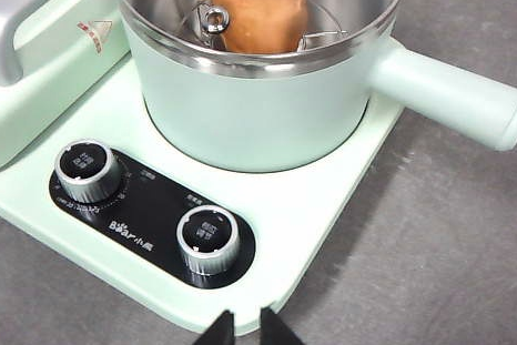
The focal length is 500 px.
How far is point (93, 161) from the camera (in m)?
0.288
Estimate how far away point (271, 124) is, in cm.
27.0
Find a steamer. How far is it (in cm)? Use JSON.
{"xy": [257, 108], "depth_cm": 25.8}
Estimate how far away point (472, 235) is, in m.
0.348
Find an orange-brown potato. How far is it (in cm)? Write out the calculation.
Location: (257, 3)
Opposite edges: (212, 0), (305, 0)
Size in the image = 305 - 212 = 93 px
Physical size ~ 5.1 cm
Distance = focal length * physical size / size in the image = 500 * 5.1 / 93 = 27.4 cm
